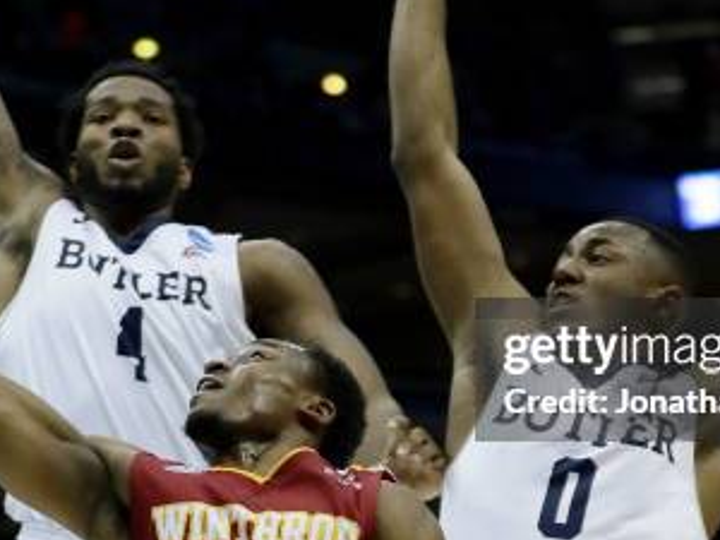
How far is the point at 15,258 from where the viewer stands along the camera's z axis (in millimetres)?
5527

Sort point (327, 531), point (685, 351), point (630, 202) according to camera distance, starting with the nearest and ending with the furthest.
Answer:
point (327, 531)
point (685, 351)
point (630, 202)

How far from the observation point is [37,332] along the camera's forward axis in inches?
209

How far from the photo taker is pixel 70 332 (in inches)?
209

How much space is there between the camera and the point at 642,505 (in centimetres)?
475

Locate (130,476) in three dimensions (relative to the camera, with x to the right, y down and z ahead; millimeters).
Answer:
(-418, 376, 4259)

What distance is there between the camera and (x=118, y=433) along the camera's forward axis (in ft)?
17.2

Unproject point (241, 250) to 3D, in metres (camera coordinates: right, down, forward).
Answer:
(-0.28, -0.05, 5.54)

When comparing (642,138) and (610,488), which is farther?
(642,138)

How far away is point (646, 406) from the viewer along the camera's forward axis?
4.89 metres

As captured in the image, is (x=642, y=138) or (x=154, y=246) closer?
(x=154, y=246)

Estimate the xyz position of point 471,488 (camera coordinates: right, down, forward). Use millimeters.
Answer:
(230, 450, 4817)

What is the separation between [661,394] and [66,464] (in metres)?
1.35

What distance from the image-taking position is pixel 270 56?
2001 centimetres

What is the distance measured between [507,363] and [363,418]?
349 mm

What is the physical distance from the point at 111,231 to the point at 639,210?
570 inches

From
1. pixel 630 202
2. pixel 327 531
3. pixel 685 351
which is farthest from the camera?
pixel 630 202

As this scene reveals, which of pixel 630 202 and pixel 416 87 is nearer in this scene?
pixel 416 87

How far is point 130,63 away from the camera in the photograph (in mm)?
5827

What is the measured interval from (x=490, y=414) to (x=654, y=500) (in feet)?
1.24

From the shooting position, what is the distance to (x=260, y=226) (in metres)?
20.9

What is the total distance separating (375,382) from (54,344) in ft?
2.41

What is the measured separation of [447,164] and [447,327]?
0.35 meters
